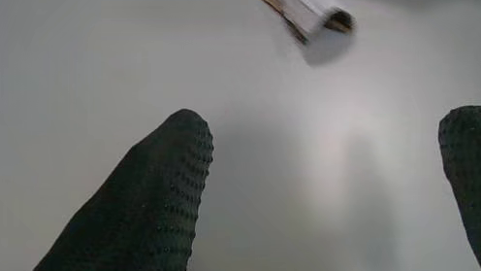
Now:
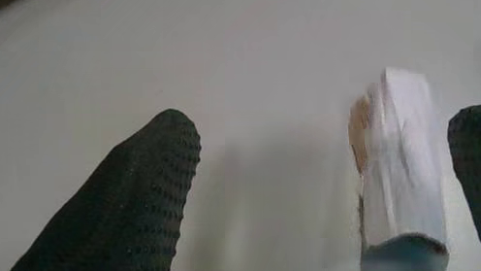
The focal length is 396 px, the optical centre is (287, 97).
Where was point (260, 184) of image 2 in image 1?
[143, 18]
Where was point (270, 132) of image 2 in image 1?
out of view
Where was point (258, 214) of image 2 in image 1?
[142, 32]
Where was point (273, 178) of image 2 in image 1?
[152, 14]
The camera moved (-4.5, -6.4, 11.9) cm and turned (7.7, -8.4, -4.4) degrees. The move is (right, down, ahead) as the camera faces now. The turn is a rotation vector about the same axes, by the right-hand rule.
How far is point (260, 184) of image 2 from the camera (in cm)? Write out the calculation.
In image 1: (143, 18)
Lens distortion: small
Corrected for the turn = (143, 18) rotated by (-7.7, 8.4, 4.4) degrees = (212, 66)
Disparity in y = 66 - 184 = -118 px
Pixels from centre = 66 - 97 = -31 px
Depth = (focal length * move down - pixels from centre * move ahead) / disparity = (396 * (-6.4) - (-31) * 11.9) / (-118) = (-2534.4 - (-368.9)) / (-118) = -2165.5 / (-118) = 18.4 cm
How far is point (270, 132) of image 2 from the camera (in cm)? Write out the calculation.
In image 1: out of view, so can't triangulate
Depth by eye ≈ 20.5 cm
